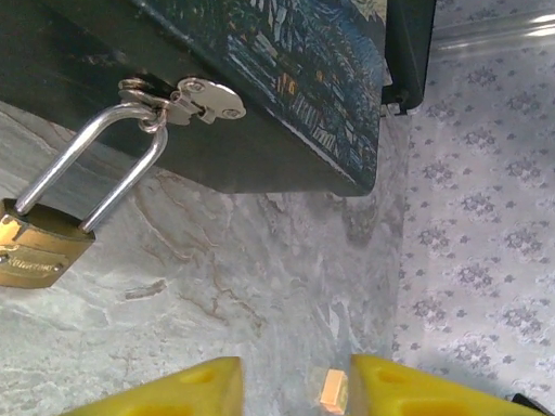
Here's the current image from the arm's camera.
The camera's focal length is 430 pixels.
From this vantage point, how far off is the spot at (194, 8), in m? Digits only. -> 0.095
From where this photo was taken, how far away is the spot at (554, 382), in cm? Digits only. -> 55.0
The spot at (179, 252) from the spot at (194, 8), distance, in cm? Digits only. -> 14.0
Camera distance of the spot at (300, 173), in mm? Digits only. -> 177
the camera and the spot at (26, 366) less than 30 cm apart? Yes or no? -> yes
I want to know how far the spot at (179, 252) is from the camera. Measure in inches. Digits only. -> 8.4
